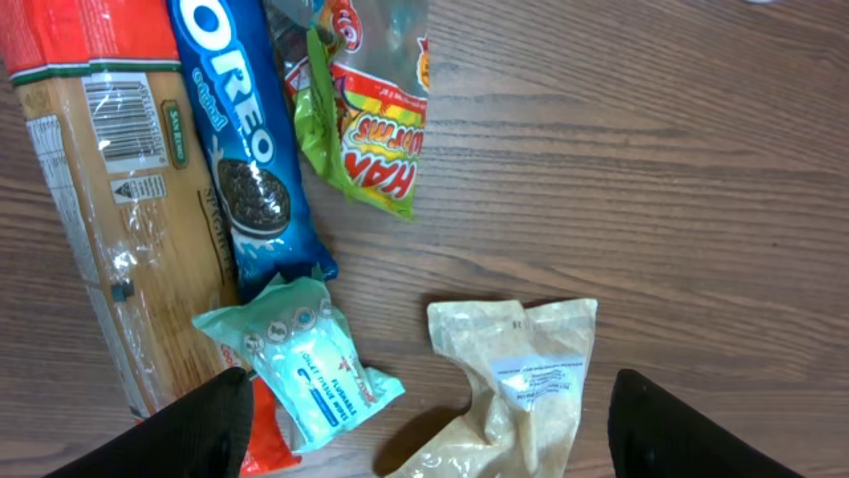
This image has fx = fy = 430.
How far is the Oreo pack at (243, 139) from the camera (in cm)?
22.7
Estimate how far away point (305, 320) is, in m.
0.241
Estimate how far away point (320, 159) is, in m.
0.246
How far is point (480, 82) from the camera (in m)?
0.284
